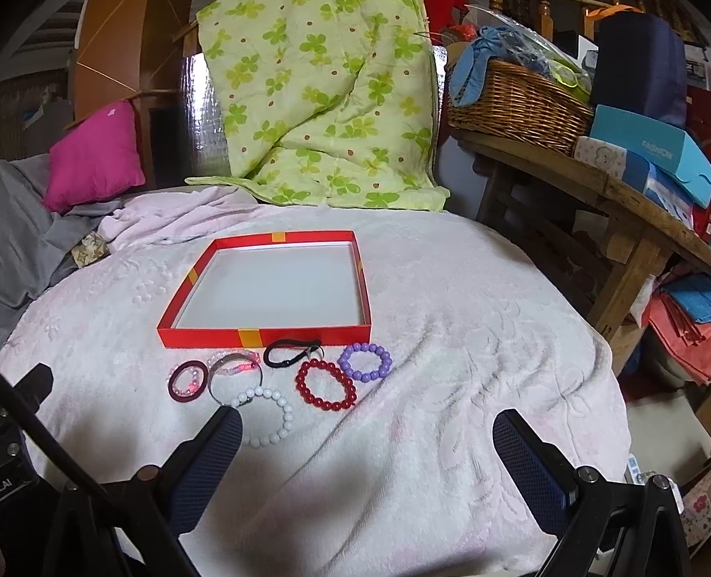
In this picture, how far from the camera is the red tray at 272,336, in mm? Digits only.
333
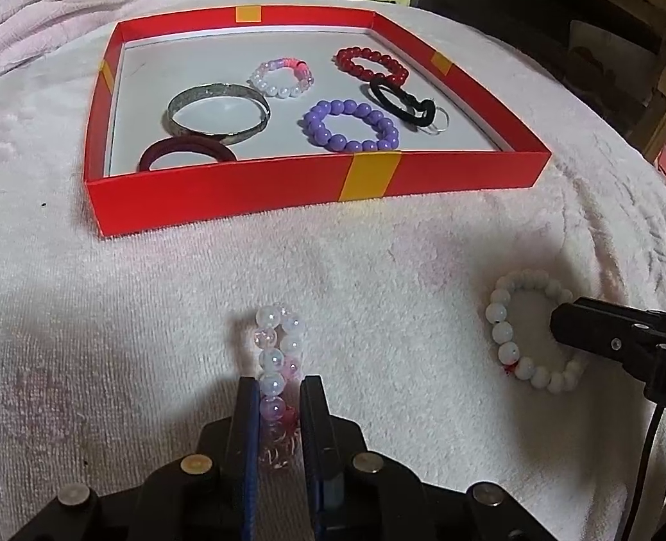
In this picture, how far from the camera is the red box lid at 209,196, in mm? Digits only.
159
